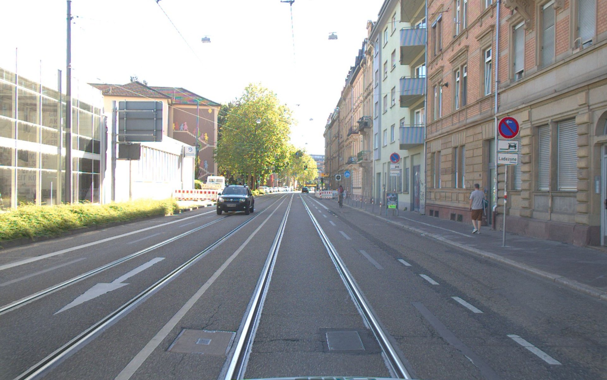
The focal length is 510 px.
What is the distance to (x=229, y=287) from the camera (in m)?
7.75

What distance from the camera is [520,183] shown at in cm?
1792

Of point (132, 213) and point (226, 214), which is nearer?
point (132, 213)

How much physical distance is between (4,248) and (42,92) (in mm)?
14698

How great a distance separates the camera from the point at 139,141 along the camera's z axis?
34.4 m

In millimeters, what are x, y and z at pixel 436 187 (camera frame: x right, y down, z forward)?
(6970, 21, 27708)

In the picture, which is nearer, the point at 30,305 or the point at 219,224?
the point at 30,305

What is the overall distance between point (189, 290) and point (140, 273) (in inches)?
69.5

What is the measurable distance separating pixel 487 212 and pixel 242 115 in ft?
204

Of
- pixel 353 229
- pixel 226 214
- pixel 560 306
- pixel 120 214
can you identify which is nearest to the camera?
pixel 560 306

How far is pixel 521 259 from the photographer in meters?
11.1

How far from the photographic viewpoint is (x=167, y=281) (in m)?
8.04

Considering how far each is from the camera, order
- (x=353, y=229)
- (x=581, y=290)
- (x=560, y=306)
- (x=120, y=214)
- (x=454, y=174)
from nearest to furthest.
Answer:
(x=560, y=306) < (x=581, y=290) < (x=353, y=229) < (x=120, y=214) < (x=454, y=174)

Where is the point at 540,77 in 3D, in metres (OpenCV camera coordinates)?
(7.31, -3.29, 16.08)

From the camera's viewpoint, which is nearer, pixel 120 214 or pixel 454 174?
pixel 120 214

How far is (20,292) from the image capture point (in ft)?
23.4

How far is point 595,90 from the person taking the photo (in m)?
13.1

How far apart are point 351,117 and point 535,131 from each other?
52.6 meters

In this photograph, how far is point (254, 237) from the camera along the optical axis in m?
15.3

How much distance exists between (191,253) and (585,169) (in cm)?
1025

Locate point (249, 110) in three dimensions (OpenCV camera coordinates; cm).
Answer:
(-884, -1094, 7678)

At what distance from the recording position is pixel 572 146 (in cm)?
1464

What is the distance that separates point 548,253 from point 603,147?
3241mm
